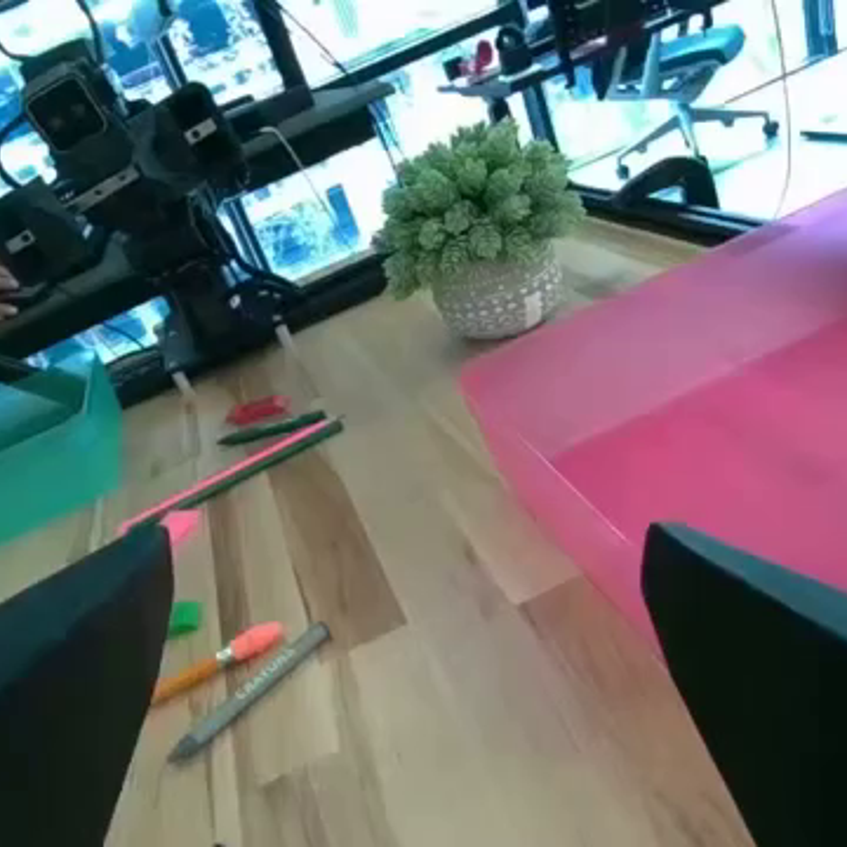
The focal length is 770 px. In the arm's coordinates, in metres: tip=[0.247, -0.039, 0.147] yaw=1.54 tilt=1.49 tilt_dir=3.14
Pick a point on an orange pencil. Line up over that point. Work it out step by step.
Orange pencil: at (252, 643)
Going straight down, the gripper lands: below the picture
Gap right in the picture ≈ -0.114 m
Gap up in the picture ≈ 0.190 m
Picture right, in the arm's axes = (cos(yaw), sin(yaw)) = (cos(1.54), sin(1.54)) = (0.031, 1.000)
Picture up, in the arm's axes = (-sin(yaw), cos(yaw)) = (-1.000, 0.031)
Move = gap right · picture right + gap up · picture up = -0.114 · (0.031, 1.000) + 0.190 · (-1.000, 0.031) = (-0.194, -0.108) m
Goal = tip + move = (0.247, -0.039) + (-0.194, -0.108) = (0.053, -0.147) m
Distance to move = √((-0.194)² + (-0.108)²) = 0.222 m
Lined up to begin with (within 0.02 m)? 0.222 ≥ 0.02, so no
